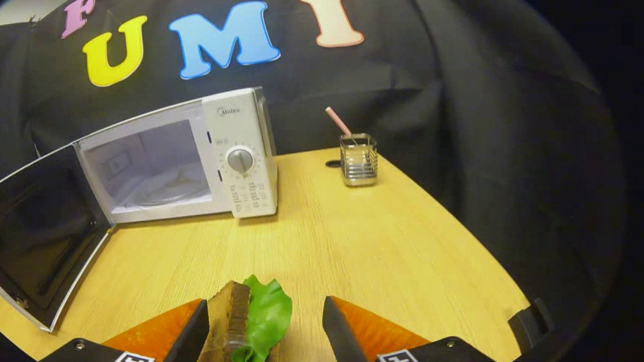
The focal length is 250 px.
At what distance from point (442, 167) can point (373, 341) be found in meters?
0.805

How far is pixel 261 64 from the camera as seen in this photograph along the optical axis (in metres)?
0.708

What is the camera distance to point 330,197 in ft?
1.704

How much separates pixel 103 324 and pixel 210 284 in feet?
0.550

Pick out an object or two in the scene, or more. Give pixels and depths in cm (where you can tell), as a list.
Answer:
- glass turntable (170, 190)
- metal mesh holder (358, 160)
- white microwave (201, 158)
- wooden table (381, 248): 33.9 cm

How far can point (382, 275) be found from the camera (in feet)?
0.925

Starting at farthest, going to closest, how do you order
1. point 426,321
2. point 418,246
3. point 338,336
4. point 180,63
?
point 180,63 > point 418,246 > point 426,321 > point 338,336

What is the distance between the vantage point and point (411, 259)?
1.021 ft

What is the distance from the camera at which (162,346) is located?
0.063 metres

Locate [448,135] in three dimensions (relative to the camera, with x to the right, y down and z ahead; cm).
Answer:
(41.9, -17.6, 72.0)

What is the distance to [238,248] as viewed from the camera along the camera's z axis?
342mm

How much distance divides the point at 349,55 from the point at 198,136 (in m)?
0.609

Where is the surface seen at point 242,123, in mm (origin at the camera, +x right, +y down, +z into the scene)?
(-116, -103, 351)

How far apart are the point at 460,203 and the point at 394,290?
0.593 meters

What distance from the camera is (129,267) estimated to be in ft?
0.920

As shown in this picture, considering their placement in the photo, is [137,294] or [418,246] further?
[418,246]

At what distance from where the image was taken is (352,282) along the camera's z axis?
0.272m

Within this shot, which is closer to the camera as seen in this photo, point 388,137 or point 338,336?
point 338,336
